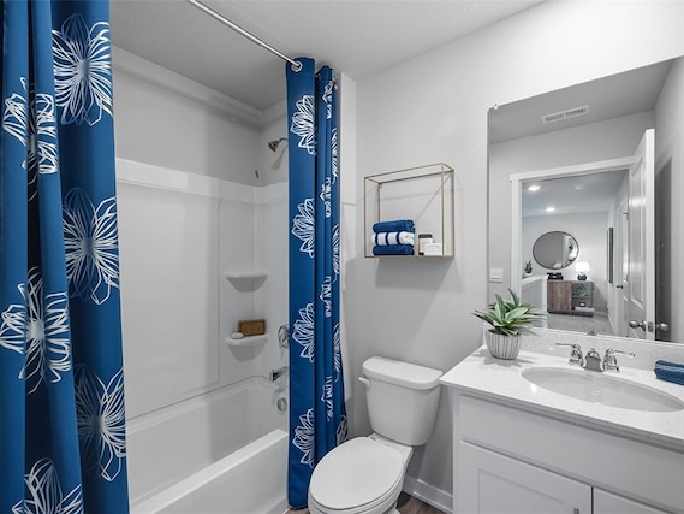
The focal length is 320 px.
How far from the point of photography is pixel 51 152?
87 centimetres

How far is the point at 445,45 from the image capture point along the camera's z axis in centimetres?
170

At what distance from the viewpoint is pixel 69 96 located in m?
0.98

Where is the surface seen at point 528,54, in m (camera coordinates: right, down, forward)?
(0.87, -0.94, 1.45)

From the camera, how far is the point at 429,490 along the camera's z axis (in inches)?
67.5

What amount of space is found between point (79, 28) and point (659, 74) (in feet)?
6.63

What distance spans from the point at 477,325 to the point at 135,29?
235 cm

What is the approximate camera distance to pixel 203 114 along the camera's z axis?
2.26 metres

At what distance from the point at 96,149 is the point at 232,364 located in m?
1.74

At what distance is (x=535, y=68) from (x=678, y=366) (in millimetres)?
1337

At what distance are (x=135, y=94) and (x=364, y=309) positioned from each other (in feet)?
6.26

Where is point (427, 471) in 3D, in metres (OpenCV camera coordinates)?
(0.48, 1.19, 1.74)

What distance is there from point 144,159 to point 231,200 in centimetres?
58

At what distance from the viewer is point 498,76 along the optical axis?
5.03 feet

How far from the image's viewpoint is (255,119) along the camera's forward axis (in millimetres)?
2562

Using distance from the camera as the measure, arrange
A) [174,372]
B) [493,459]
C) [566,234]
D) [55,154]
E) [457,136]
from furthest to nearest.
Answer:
1. [174,372]
2. [457,136]
3. [566,234]
4. [493,459]
5. [55,154]

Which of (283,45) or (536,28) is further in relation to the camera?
(283,45)

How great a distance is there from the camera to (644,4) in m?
1.18

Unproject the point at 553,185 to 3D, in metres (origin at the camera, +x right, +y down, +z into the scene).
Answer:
(0.97, -0.33, 1.42)

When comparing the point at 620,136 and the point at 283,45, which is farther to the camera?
the point at 283,45

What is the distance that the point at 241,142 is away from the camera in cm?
249

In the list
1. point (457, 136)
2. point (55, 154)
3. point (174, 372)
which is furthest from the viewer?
point (174, 372)
